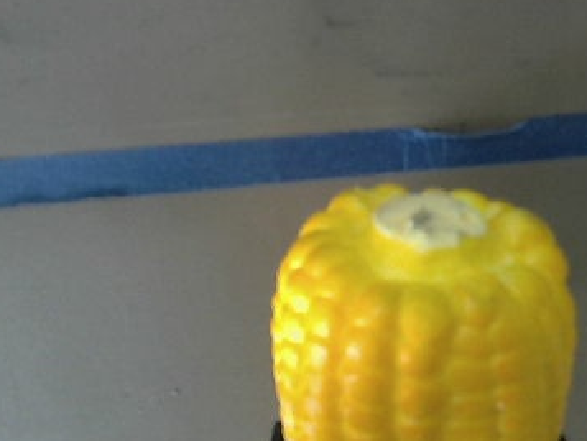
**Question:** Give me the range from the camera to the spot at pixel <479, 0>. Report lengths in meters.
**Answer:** about 0.137m

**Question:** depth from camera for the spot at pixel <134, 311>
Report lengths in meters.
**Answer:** about 0.164m

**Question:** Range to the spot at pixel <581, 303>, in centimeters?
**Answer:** about 17.2cm

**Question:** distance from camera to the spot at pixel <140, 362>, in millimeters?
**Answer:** about 171mm

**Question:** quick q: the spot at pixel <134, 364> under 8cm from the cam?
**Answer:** no

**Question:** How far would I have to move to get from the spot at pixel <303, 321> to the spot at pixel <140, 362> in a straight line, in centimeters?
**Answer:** about 6.4cm

